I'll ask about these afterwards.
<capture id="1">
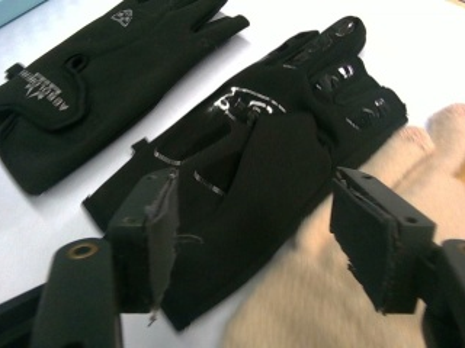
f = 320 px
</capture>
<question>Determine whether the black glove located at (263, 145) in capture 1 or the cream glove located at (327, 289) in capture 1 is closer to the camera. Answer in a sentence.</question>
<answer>Of the two, the black glove located at (263, 145) in capture 1 and the cream glove located at (327, 289) in capture 1, the one nearest the camera is the cream glove.</answer>
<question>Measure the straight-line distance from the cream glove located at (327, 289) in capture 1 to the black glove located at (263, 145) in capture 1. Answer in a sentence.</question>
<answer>The cream glove located at (327, 289) in capture 1 and the black glove located at (263, 145) in capture 1 are 78 millimeters apart.</answer>
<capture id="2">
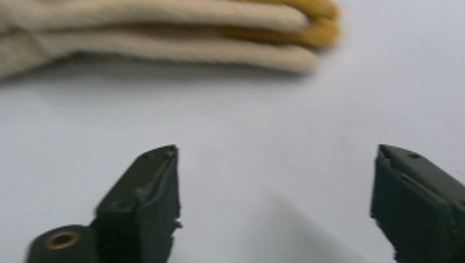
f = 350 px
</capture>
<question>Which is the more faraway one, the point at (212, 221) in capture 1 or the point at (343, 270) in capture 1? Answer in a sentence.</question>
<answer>Between the point at (212, 221) in capture 1 and the point at (343, 270) in capture 1, the more distant from the lens is the point at (212, 221) in capture 1.</answer>
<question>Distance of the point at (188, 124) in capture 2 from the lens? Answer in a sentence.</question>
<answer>From the lens, the point at (188, 124) in capture 2 is about 169 millimeters away.</answer>
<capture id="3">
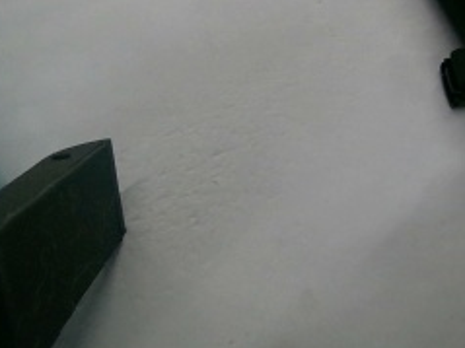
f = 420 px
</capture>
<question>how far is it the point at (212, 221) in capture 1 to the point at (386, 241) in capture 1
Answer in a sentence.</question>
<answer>The point at (212, 221) in capture 1 and the point at (386, 241) in capture 1 are 93 millimeters apart.</answer>
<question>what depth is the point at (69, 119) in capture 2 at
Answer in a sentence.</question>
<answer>From the lens, the point at (69, 119) in capture 2 is about 176 millimeters away.</answer>
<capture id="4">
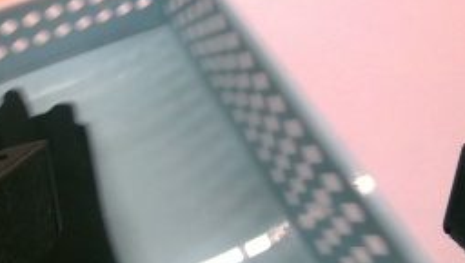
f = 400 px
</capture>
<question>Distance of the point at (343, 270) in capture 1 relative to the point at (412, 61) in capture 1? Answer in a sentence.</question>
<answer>From the point at (412, 61) in capture 1 to the point at (343, 270) in capture 1 it is 172 millimeters.</answer>
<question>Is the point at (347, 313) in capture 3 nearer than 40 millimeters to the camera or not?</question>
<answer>no</answer>
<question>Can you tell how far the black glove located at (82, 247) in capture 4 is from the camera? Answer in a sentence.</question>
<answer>The camera depth at the black glove located at (82, 247) in capture 4 is 185 millimeters.</answer>
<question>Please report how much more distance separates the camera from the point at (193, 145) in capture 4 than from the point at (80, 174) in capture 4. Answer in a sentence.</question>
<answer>Behind the point at (80, 174) in capture 4, at a greater camera distance, sits the point at (193, 145) in capture 4, by 39 millimeters.</answer>
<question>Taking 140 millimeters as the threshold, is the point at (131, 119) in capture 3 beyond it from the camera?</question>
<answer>no</answer>
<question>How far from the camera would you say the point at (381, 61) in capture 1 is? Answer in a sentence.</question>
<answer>The camera depth at the point at (381, 61) in capture 1 is 224 millimeters.</answer>
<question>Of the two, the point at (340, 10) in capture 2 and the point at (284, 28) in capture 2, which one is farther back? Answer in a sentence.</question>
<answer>For the point at (340, 10) in capture 2 versus the point at (284, 28) in capture 2, the deeper object is the point at (340, 10) in capture 2.</answer>
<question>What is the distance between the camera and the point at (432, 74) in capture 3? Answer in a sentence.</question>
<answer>The camera depth at the point at (432, 74) in capture 3 is 111 millimeters.</answer>
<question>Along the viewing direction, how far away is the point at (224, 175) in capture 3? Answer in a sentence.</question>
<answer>The camera depth at the point at (224, 175) in capture 3 is 105 millimeters.</answer>
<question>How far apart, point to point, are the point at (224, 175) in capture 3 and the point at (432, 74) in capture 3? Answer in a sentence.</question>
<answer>The actual distance between the point at (224, 175) in capture 3 and the point at (432, 74) in capture 3 is close to 64 millimeters.</answer>
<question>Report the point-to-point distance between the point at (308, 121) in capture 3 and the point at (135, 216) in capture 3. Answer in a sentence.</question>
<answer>The distance from the point at (308, 121) in capture 3 to the point at (135, 216) in capture 3 is 49 millimeters.</answer>
